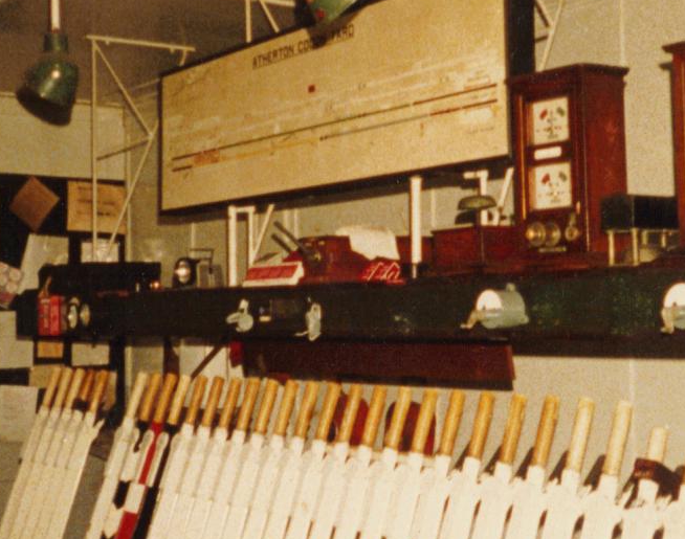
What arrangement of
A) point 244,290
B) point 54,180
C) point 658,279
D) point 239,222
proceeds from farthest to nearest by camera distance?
point 54,180, point 239,222, point 244,290, point 658,279

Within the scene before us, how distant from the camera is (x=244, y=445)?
135 inches

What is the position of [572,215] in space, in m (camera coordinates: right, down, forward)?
(0.59, -0.14, 2.71)

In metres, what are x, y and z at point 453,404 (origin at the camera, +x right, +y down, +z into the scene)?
(0.31, 0.37, 2.92)

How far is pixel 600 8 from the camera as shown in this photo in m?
3.36

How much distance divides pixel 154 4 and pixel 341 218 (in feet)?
3.67

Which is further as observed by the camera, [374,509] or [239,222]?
[239,222]

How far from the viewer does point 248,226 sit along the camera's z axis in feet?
15.1

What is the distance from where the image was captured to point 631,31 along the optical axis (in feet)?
10.7

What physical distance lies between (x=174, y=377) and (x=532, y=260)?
5.24 ft

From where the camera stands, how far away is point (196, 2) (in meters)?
3.99

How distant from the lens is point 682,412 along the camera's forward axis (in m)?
3.06

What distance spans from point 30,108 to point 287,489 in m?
3.52

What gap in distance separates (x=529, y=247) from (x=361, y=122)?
87cm

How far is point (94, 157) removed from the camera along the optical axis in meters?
5.64

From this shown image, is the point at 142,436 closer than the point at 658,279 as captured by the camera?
No

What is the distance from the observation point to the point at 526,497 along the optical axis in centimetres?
260

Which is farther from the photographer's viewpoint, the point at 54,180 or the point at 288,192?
the point at 54,180

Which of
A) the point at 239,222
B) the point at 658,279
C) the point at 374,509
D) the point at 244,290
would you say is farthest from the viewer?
the point at 239,222

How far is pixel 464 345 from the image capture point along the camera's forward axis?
352 cm

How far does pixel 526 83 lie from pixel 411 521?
1.21 meters

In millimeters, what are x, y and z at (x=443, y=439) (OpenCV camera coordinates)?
(275, 461, 2871)

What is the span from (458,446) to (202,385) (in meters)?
0.91
